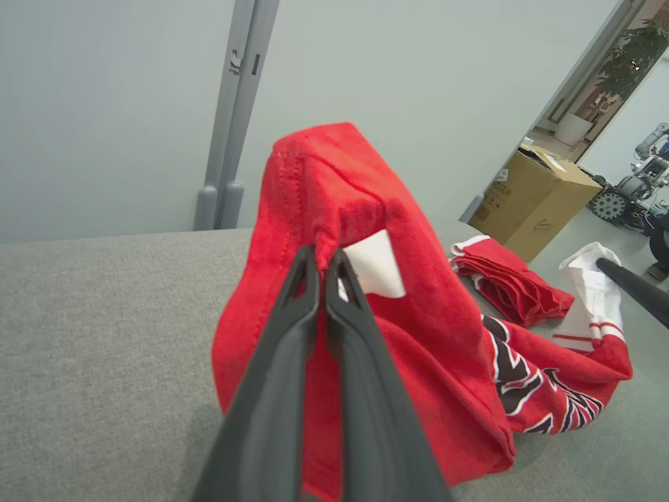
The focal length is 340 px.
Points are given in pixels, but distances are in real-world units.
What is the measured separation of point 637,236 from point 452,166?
7.408 ft

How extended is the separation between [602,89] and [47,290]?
4.728 meters

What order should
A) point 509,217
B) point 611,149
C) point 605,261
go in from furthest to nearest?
point 611,149 > point 509,217 > point 605,261

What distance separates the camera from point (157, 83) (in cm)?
47.8

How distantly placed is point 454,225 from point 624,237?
95.32 inches

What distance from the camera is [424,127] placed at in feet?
2.773

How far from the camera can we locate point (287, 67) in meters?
0.580

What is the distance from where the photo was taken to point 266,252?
0.116m

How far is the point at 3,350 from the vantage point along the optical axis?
0.653 feet

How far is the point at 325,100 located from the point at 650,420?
0.687 m

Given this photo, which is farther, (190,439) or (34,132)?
(34,132)

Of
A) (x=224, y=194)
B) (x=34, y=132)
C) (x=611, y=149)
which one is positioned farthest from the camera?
(x=611, y=149)

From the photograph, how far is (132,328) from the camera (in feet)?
0.804

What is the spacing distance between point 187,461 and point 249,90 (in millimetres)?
555

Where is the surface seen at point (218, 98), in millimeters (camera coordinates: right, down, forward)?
(-193, -254, 542)

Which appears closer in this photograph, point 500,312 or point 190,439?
point 190,439

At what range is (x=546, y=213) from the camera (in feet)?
3.841

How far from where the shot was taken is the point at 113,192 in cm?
54.9

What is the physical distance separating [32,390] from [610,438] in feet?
1.697

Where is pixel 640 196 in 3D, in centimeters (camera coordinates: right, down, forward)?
(204.9, -36.3, 233.6)

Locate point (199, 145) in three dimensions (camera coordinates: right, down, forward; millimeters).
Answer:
(-238, -187, 577)

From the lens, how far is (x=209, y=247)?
1.150 feet

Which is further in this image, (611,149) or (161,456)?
(611,149)
